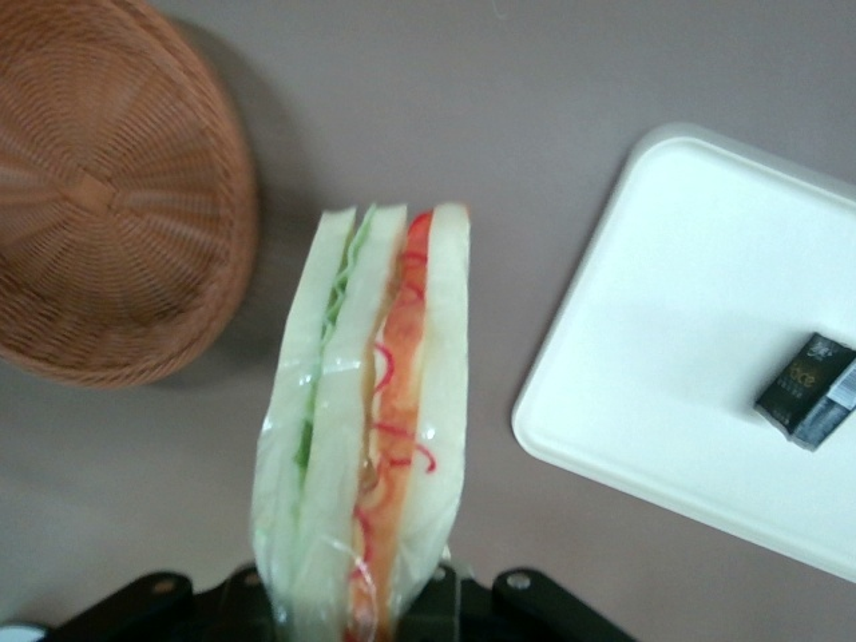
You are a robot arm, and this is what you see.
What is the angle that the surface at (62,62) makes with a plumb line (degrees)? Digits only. 88
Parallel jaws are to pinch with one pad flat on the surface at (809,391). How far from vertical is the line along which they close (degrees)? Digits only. 84
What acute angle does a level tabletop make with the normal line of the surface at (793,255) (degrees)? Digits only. 90
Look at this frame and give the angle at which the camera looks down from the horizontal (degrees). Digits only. 74
